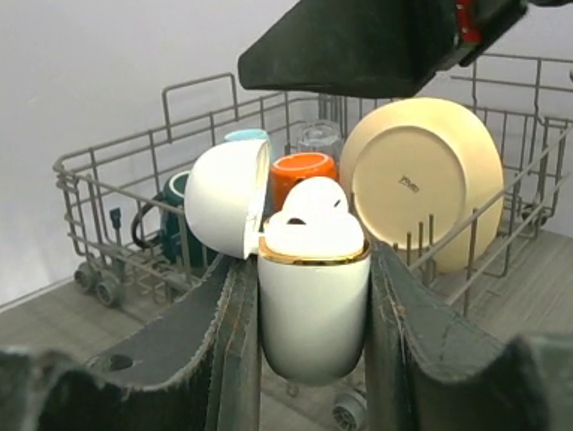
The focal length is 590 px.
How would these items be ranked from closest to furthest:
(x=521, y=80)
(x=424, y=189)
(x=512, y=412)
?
1. (x=512, y=412)
2. (x=424, y=189)
3. (x=521, y=80)

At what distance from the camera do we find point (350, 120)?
1.017 metres

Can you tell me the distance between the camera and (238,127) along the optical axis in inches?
35.91

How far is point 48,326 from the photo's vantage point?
0.657 metres

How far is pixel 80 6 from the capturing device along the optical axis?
685 mm

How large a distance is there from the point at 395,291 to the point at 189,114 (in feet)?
2.522

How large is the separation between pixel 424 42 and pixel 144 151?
60.6 centimetres

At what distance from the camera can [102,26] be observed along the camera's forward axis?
711mm

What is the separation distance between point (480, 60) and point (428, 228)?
0.343 meters

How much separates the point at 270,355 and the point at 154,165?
71.5 centimetres

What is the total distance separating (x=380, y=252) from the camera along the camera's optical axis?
0.131 metres

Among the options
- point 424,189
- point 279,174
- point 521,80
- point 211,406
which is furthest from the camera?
point 521,80

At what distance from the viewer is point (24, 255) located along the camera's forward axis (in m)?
0.730

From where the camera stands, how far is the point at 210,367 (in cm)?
7.6

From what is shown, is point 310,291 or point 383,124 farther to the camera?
point 383,124

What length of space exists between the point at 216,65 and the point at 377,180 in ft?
1.117

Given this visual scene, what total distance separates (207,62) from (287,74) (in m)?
0.634

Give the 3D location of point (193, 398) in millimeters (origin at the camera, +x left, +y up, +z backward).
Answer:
(9, -19, -63)

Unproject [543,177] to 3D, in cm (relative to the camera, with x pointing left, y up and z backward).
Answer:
(-35.6, 5.3, -78.7)

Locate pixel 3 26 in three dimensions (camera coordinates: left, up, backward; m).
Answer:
(0.301, 0.202, -0.633)

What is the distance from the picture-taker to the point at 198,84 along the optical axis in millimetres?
839

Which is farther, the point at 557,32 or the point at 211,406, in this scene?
the point at 557,32
